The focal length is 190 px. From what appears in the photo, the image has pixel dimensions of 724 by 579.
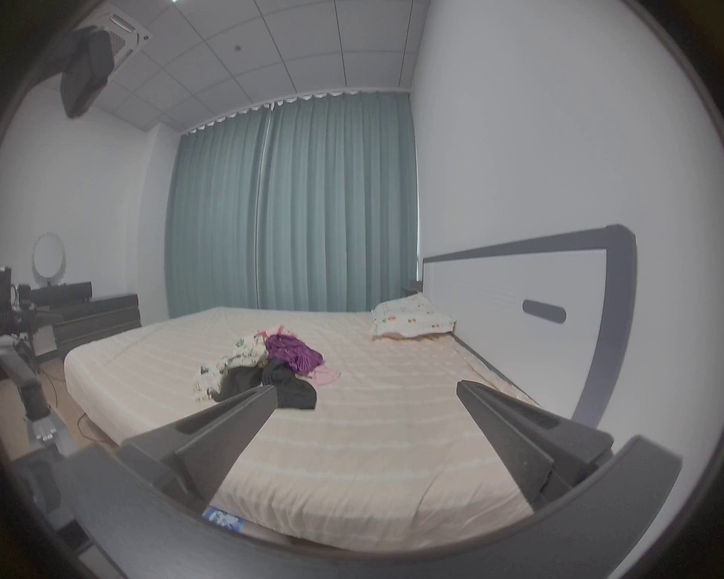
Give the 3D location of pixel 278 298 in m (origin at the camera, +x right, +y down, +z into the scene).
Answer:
(-0.902, 0.090, 2.017)

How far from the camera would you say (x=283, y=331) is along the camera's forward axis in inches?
31.28

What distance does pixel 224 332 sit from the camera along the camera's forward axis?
3.294ft

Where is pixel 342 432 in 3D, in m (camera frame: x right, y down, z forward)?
(-0.042, 0.326, 0.385)

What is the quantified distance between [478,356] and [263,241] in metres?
2.138

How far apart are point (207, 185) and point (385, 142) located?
2221 mm

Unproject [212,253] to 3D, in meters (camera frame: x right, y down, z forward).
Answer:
(-1.800, -0.443, 1.996)

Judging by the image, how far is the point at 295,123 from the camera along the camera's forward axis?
1.779 metres

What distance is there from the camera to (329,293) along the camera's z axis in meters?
1.990

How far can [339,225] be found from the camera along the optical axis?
6.253 ft

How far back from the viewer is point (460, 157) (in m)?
0.849

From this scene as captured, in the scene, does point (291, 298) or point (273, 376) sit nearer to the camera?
point (273, 376)

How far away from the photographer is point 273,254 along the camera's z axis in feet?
6.449

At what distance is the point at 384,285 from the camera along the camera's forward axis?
201.0 centimetres

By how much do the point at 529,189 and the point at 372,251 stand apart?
1.567 metres

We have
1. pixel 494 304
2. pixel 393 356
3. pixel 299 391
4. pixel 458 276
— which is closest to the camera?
pixel 299 391

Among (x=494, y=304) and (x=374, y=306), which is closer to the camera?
(x=494, y=304)

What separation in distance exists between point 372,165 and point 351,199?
44.2cm

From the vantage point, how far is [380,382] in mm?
598

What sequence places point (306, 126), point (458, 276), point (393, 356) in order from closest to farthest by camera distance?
1. point (393, 356)
2. point (458, 276)
3. point (306, 126)

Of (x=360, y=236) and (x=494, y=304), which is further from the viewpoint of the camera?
(x=360, y=236)

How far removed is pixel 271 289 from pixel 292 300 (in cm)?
27.8

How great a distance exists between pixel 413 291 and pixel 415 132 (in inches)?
67.94
